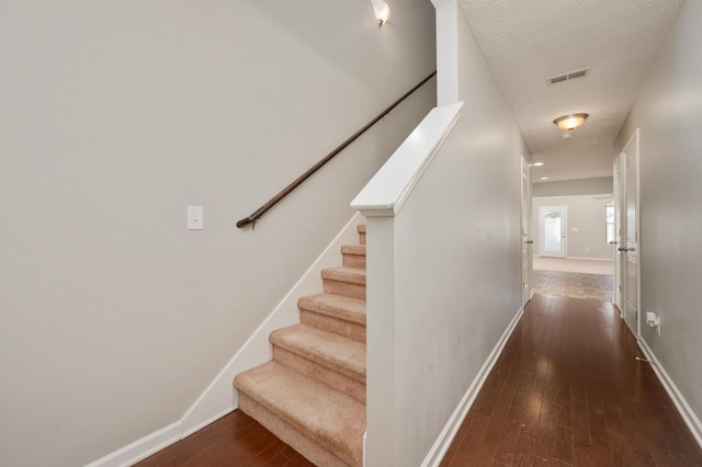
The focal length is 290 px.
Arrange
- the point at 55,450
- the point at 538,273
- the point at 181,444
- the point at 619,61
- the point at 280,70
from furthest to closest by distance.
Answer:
the point at 538,273
the point at 619,61
the point at 280,70
the point at 181,444
the point at 55,450

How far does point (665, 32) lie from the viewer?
193 centimetres

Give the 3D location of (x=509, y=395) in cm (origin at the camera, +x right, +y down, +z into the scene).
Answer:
(105, 107, 192)

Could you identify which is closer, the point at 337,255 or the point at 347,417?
the point at 347,417

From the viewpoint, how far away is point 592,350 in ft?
8.61

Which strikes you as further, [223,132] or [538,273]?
[538,273]

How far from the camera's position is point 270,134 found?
1843 mm

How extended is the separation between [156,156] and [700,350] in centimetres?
295

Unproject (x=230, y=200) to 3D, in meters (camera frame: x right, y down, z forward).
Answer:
(-0.68, -0.19, 1.64)

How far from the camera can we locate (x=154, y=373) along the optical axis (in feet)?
4.50

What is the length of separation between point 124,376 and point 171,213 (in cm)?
76

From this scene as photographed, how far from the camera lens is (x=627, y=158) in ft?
10.7

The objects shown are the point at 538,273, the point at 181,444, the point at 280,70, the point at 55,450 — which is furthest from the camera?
the point at 538,273

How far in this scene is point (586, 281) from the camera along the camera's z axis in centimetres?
616

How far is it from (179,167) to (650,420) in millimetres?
2927

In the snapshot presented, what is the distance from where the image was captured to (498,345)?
8.40ft

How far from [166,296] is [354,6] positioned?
2.69 m

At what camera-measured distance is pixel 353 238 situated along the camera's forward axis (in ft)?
8.31

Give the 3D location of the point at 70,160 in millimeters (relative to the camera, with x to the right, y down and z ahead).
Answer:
(-1095, -285, 1130)

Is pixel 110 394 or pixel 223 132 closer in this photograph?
pixel 110 394

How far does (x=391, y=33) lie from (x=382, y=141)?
1142mm

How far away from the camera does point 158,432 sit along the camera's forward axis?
138 cm

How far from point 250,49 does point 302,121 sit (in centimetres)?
51
